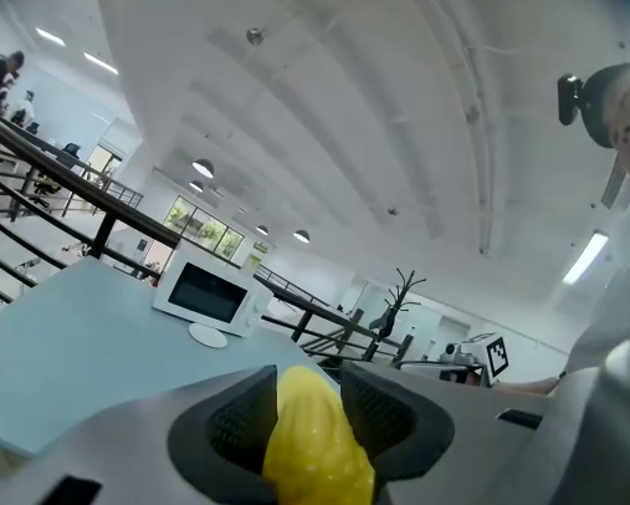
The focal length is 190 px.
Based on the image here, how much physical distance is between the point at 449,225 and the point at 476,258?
3.154ft

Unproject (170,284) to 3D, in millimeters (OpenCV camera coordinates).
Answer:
(-503, 100, 546)

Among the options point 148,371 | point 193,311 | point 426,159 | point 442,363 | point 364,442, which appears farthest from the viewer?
point 426,159

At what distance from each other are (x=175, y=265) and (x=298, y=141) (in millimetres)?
3683

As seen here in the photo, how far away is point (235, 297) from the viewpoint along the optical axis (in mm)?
708

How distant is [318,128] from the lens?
3.10m

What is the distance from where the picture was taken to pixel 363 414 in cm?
6.9

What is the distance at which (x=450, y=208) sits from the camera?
316.5 centimetres

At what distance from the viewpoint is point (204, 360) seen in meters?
0.45

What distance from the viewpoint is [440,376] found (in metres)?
0.20

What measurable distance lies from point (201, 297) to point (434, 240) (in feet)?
16.16

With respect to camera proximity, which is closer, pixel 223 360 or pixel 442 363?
pixel 442 363

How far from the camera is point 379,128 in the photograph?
2.62 metres

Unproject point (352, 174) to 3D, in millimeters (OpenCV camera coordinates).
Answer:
(785, -1642, 3842)

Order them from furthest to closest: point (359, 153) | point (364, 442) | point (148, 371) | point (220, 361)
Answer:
point (359, 153)
point (220, 361)
point (148, 371)
point (364, 442)

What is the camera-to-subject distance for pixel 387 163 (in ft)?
10.37

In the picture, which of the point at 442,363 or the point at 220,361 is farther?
the point at 220,361

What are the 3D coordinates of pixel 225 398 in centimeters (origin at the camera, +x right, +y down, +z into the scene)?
(-3.4, 5.5, 5.4)

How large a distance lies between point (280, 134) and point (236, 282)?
373.4 centimetres

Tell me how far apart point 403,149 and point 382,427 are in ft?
11.47

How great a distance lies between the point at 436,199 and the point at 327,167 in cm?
226.0

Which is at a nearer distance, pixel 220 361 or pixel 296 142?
pixel 220 361

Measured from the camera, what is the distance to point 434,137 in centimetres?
227.5
